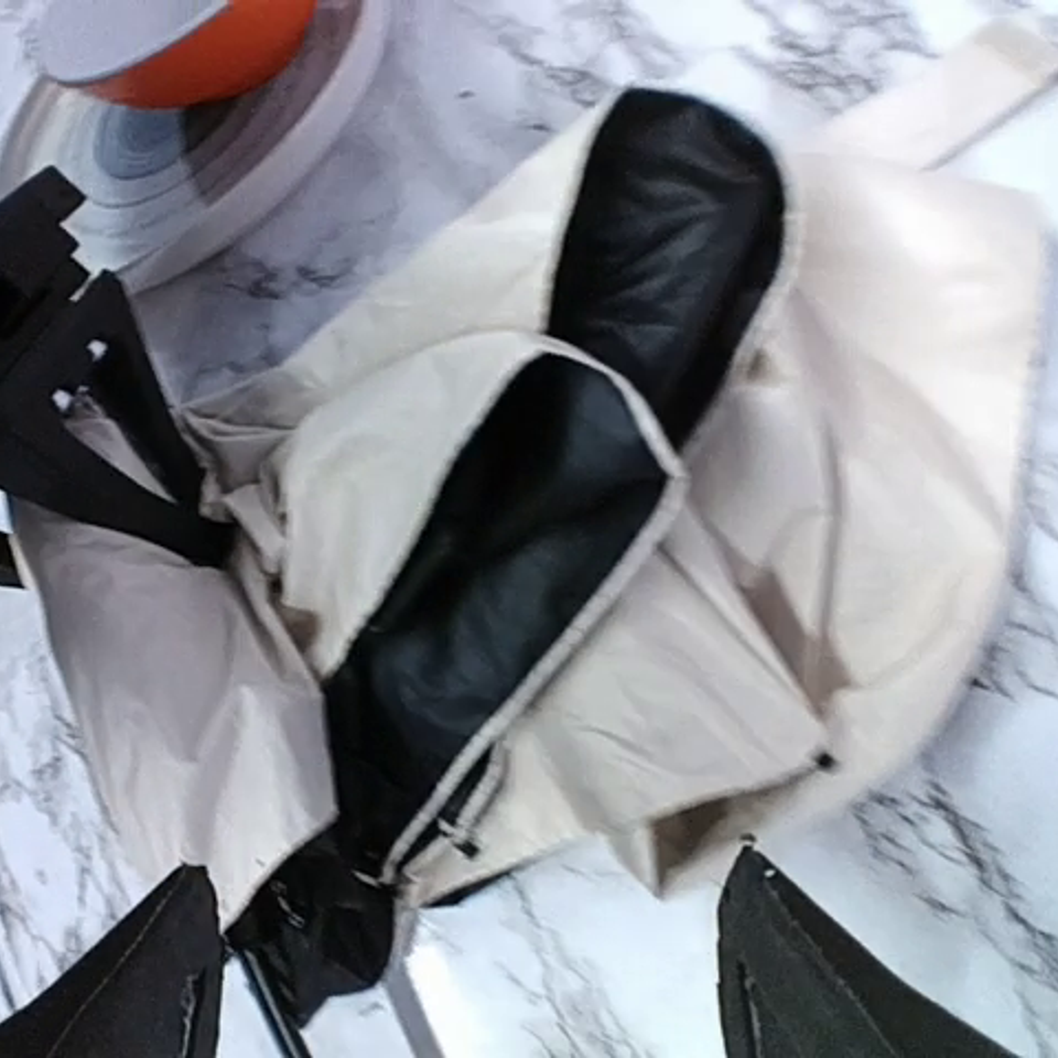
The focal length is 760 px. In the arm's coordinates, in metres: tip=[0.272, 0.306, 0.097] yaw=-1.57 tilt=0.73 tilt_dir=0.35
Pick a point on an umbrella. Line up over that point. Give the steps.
Umbrella: pixel (834, 441)
Going straight down, the gripper lands at: (553, 830)
Offset right in the image ≈ 0.067 m
Offset up in the image ≈ 0.082 m
Image right, in the arm's axes = (cos(yaw), sin(yaw)) = (cos(-1.57), sin(-1.57)) = (0.001, -1.000)
Image up, in the arm's axes = (-sin(yaw), cos(yaw)) = (1.000, 0.001)
Move = offset right · image right + offset up · image up = 0.067 · (0.001, -1.000) + 0.082 · (1.000, 0.001) = (0.082, -0.067) m
Goal = tip + move = (0.272, 0.306) + (0.082, -0.067) = (0.354, 0.239) m
Length of the move = √(0.082² + (-0.067)²) = 0.106 m
Lined up before moving (within 0.02 m)? 0.106 ≥ 0.02, so no
